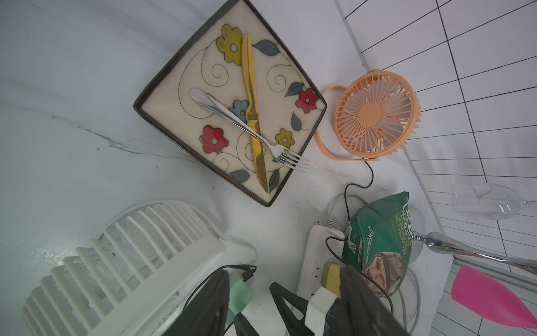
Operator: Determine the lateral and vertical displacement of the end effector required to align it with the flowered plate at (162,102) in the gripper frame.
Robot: 12.9 cm to the left / 5.2 cm up
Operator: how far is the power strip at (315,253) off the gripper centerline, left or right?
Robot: 7.7 cm to the right
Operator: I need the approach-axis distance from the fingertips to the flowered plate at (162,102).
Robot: Approximately 16.7 cm
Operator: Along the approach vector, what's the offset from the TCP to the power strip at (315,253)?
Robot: Approximately 17.3 cm
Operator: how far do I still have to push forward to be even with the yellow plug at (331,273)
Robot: Approximately 14.7 cm
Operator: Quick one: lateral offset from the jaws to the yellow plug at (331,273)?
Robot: 9.9 cm to the right
